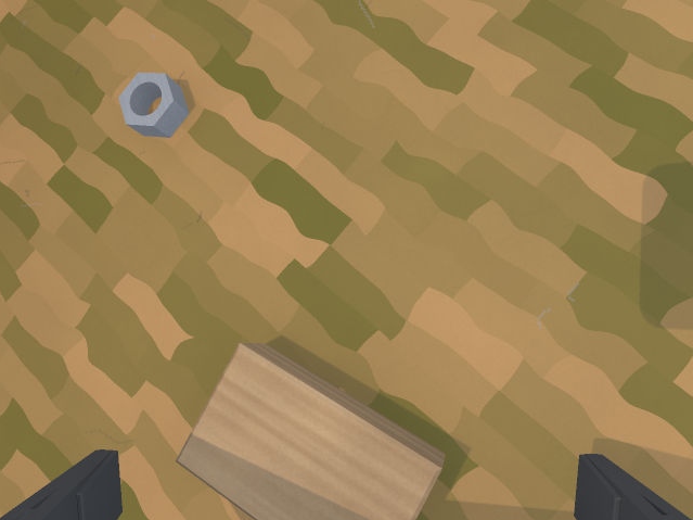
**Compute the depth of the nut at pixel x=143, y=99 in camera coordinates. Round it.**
roughly 0.18 m

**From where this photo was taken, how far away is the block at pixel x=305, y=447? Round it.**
roughly 0.13 m

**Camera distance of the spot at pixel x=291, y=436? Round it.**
roughly 0.13 m

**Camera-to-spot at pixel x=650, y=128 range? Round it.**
roughly 0.14 m

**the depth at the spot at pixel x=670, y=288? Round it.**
roughly 0.14 m

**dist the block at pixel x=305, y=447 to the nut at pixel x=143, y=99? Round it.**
roughly 0.13 m

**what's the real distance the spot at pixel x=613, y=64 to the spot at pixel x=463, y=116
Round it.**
roughly 0.04 m

